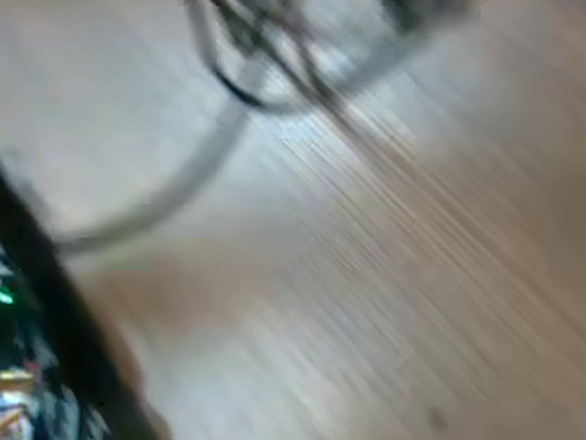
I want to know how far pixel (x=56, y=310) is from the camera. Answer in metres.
0.437 m

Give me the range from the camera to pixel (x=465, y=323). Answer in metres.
0.172 m

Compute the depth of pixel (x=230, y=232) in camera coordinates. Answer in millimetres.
259 mm

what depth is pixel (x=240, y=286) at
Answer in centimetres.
26.2 cm

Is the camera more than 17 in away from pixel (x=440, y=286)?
nope

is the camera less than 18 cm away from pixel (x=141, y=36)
nope

